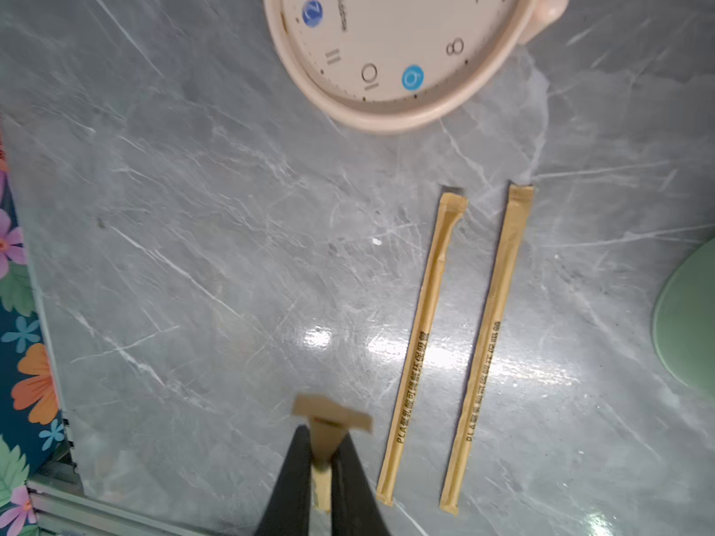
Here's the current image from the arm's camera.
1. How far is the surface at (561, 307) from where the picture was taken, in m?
0.201 m
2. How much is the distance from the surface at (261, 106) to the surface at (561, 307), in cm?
22.3 cm
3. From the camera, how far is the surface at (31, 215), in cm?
22.2 cm
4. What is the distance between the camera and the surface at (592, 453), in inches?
8.7 in
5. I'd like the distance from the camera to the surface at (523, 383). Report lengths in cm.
21.6 cm
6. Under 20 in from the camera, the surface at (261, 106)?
yes
